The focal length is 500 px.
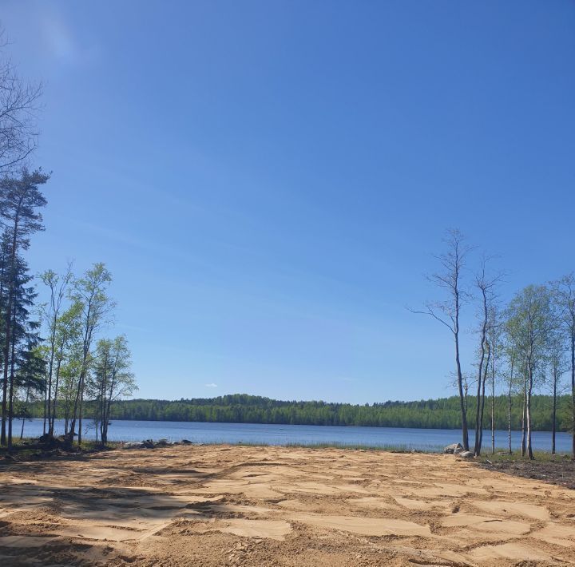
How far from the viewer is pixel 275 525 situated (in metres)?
7.06

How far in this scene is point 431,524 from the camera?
7.66 meters

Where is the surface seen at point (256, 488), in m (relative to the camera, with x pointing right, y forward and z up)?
(-0.66, 10.63, -4.37)

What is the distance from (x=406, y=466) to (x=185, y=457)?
28.2 feet

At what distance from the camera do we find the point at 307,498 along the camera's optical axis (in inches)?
372

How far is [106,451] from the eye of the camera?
24.5m

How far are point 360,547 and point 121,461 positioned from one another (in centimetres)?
1434

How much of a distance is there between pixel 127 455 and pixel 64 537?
16.7 metres

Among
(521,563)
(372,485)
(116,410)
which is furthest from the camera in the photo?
(116,410)

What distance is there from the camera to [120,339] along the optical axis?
36.0 metres

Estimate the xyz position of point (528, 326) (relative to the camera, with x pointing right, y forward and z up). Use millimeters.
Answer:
(12475, 25844, -2214)

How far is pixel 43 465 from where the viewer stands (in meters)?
16.2

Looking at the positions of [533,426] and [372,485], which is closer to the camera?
[372,485]

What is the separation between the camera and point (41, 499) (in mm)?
8453

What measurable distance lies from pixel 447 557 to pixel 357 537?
1.22 m

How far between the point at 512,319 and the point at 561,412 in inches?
224

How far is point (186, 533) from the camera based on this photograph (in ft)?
20.9

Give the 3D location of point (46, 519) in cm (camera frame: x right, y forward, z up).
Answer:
(-331, 685, -324)

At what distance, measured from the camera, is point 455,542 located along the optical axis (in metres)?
6.59

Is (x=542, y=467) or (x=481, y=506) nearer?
(x=481, y=506)

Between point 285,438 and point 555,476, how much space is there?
3658 centimetres

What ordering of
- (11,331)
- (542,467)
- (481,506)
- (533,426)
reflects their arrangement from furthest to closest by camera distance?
(533,426) > (11,331) > (542,467) > (481,506)

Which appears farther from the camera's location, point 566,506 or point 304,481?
point 304,481
